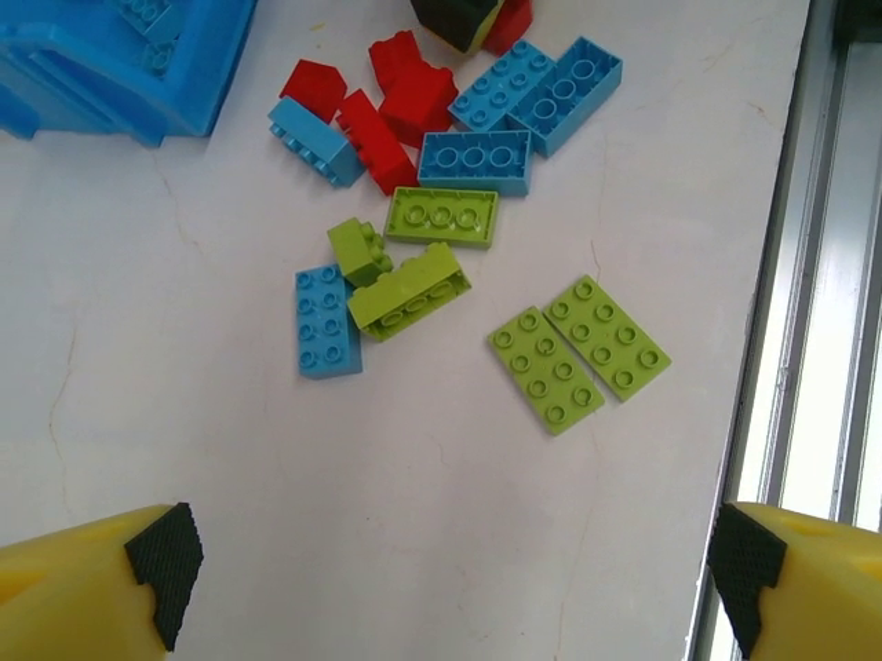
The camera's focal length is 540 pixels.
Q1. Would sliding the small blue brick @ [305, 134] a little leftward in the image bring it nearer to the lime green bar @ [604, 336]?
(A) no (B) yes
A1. A

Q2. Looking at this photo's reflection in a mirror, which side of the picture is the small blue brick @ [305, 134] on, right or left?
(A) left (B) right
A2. B

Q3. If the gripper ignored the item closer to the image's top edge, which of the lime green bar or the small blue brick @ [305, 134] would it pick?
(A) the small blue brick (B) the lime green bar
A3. B

